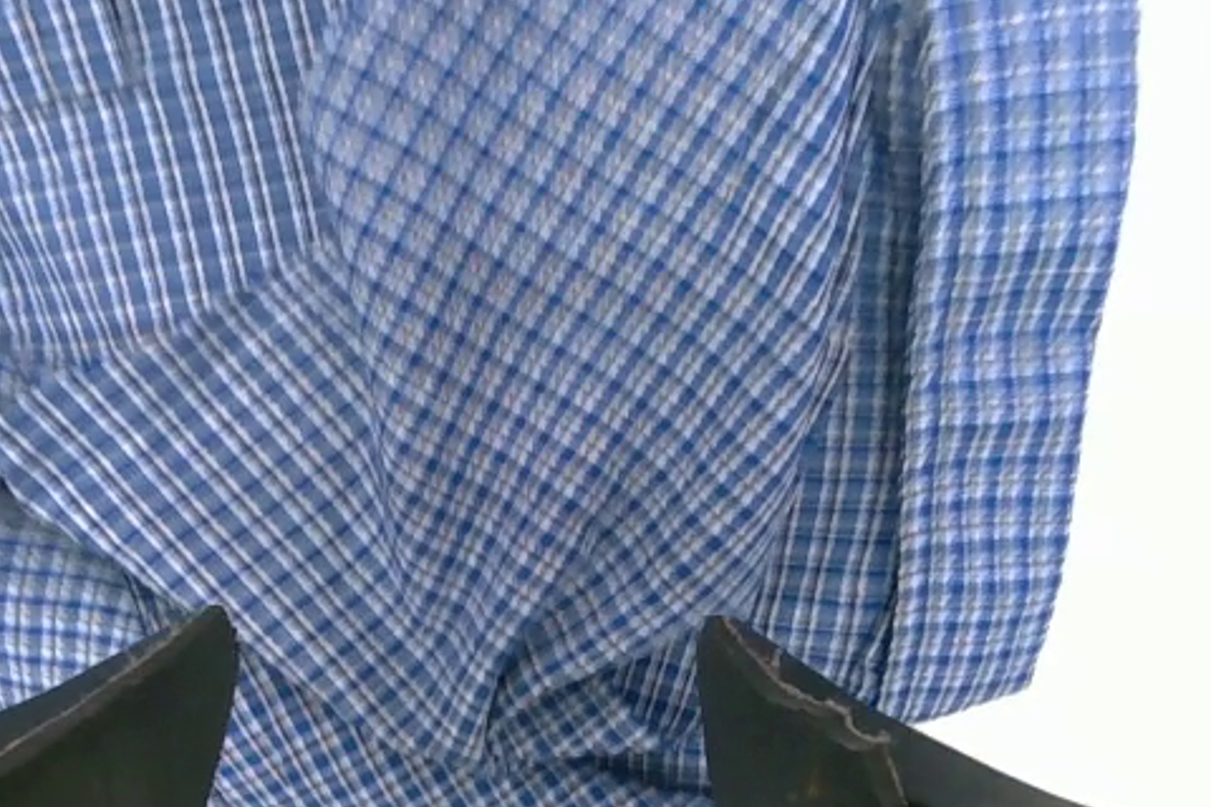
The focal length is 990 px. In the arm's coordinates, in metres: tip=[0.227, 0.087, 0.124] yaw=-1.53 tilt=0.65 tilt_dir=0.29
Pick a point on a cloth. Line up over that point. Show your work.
Cloth: at (490, 298)
Going straight down, the gripper lands at: (537, 523)
Gap right in the image ≈ -0.011 m
Gap up in the image ≈ 0.047 m
Image right, in the arm's axes = (cos(yaw), sin(yaw)) = (cos(-1.53), sin(-1.53)) = (0.041, -0.999)
Image up, in the arm's axes = (-sin(yaw), cos(yaw)) = (0.999, 0.041)
Move = gap right × image right + gap up × image up = -0.011 × (0.041, -0.999) + 0.047 × (0.999, 0.041) = (0.047, 0.013) m
Goal = tip + move = (0.227, 0.087) + (0.047, 0.013) = (0.274, 0.100) m
Distance to move = √(0.047² + 0.013²) = 0.049 m
Lined up before moving (within 0.02 m)? 0.049 ≥ 0.02, so no
